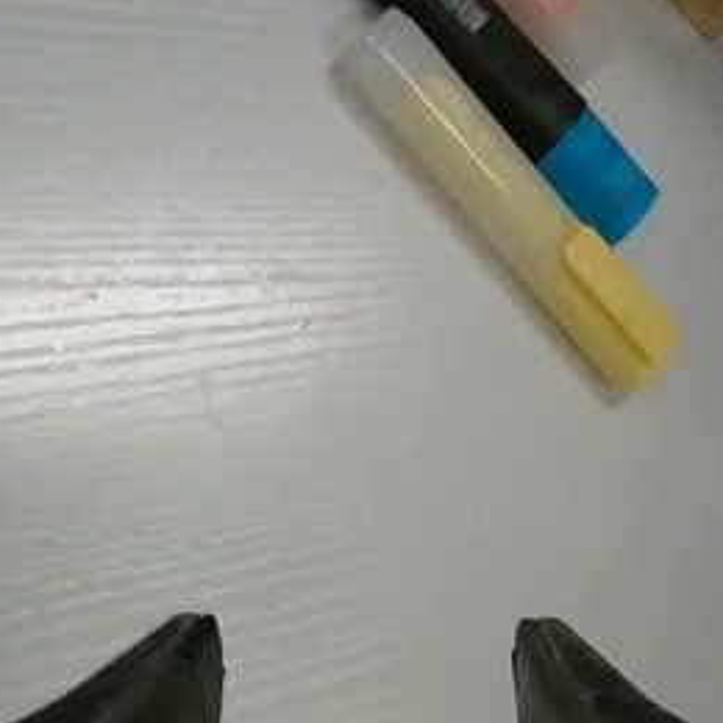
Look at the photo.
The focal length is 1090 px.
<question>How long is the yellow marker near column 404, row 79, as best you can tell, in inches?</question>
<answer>4.4 in.</answer>
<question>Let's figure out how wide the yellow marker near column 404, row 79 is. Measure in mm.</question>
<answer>22 mm.</answer>
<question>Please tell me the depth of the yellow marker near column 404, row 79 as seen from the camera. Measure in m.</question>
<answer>0.271 m.</answer>
